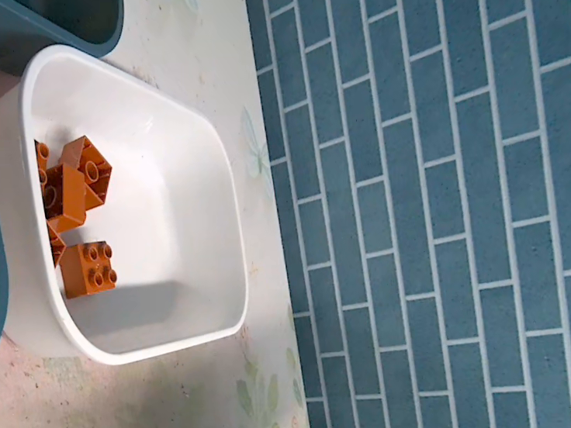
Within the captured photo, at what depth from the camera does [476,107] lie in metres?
0.77

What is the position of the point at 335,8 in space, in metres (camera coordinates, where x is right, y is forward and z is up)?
(0.051, 0.833, 0.248)

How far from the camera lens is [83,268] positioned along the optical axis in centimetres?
31.8

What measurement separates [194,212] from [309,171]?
398 mm

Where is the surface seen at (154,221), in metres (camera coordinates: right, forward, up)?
(-0.113, 0.455, -0.004)

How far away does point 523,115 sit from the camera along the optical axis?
2.488ft

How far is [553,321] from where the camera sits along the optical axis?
2.411 feet

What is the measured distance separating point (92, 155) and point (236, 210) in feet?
0.46

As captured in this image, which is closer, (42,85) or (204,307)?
(42,85)

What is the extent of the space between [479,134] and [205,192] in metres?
0.43

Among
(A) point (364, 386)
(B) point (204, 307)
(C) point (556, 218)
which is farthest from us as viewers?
(A) point (364, 386)

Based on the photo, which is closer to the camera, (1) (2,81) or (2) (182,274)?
(1) (2,81)

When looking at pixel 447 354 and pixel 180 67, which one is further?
pixel 447 354

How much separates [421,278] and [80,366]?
1.813 ft

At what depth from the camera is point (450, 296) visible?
773 mm

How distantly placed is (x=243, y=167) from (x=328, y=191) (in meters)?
0.17

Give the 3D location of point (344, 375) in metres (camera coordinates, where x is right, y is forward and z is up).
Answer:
(0.087, 0.814, -0.227)

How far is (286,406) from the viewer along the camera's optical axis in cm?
68.7

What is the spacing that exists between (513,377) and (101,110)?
0.62 meters

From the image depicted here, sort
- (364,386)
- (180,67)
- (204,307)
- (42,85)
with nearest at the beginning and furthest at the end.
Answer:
(42,85) → (204,307) → (180,67) → (364,386)

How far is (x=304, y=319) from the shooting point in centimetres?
83.6

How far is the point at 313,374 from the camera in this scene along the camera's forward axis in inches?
32.63

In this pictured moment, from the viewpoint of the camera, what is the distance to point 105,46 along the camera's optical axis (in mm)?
321
